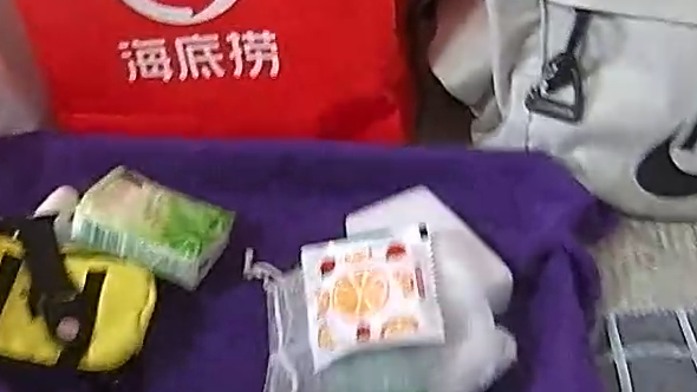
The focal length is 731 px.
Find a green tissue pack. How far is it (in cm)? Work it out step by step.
Pixel: (156, 227)
Opposite edges: (79, 200), (219, 256)
Apparent size = sqrt((219 - 79)^2 + (256 - 200)^2) = 151 px
Actual size: about 8.1 cm
Depth = focal length * actual size / apparent size = 731 * 8.1 / 151 = 39.2 cm
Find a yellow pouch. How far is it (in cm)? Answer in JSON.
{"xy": [49, 304], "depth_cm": 34.3}
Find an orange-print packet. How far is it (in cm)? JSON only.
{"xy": [375, 298], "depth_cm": 32.7}
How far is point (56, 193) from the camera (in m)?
0.41
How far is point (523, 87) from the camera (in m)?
0.39
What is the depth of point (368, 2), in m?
0.36
